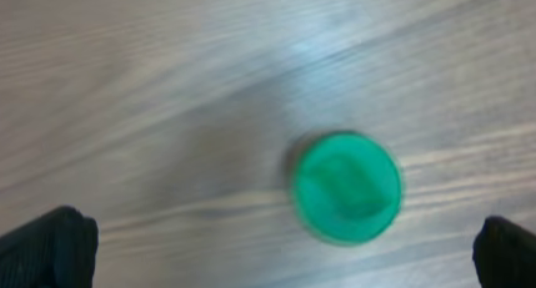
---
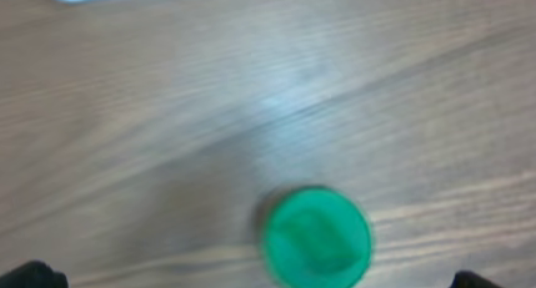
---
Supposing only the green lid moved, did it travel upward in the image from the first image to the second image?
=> No.
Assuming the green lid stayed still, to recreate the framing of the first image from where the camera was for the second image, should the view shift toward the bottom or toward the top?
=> Toward the bottom.
